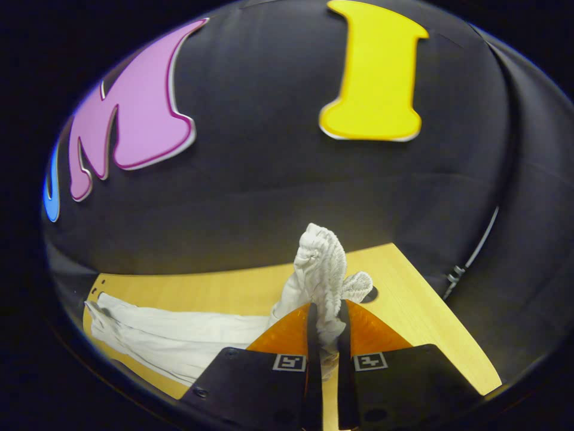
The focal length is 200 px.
Estimate the distance from the camera to pixel (x=284, y=197). (in inches) Answer in a sentence.
Pixel (x=284, y=197) sits about 11.4 inches away.
How far away from the viewer does the gathered waist at (x=320, y=263) sit in inches? Answer in a sentence.
It's 6.5 inches away.
Tell me how far into the scene pixel (x=215, y=331) sits, measured from the camera. (in inches) Tell me briefly.
About 10.4 inches from the camera.
